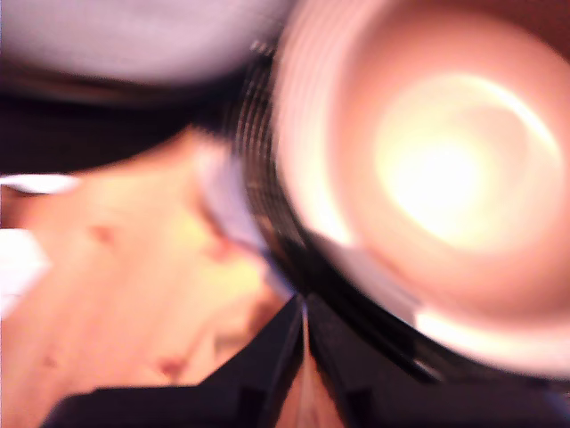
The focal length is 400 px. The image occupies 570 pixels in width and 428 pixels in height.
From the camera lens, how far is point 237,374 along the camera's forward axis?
0.274ft

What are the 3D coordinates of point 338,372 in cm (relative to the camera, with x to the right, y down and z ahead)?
(1.1, 3.3, 8.4)

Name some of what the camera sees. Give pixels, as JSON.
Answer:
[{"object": "pot", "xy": [445, 168]}]

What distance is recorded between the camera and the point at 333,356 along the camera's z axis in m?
0.090

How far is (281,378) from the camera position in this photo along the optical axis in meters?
0.089

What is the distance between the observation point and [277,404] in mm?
85

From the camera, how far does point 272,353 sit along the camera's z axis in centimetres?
9.2

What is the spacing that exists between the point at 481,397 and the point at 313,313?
6.3cm

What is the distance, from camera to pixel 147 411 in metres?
0.055

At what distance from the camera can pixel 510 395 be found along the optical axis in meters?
0.055

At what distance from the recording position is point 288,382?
0.098 m

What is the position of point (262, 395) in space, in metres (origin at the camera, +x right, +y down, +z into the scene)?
(-0.005, 0.033, 0.073)
